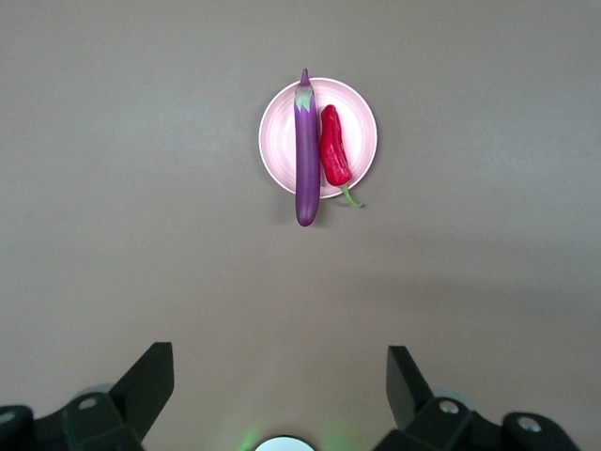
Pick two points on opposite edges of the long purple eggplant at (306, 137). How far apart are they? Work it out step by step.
True span ≈ 25.3 cm
Edges: (305, 69), (308, 224)
Apparent span = √((308 − 305)² + (224 − 69)²) = 155 px
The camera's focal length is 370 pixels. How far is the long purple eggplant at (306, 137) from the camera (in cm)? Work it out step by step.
Distance = focal length × true span ÷ apparent span = 370 × 25.3 ÷ 155 = 60.4 cm
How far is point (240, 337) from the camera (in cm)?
69.4
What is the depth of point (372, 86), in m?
0.616
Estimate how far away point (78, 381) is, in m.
0.725
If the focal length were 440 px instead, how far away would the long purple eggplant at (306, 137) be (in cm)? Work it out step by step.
Distance = focal length × true span ÷ apparent span = 440 × 25.3 ÷ 155 = 71.8 cm
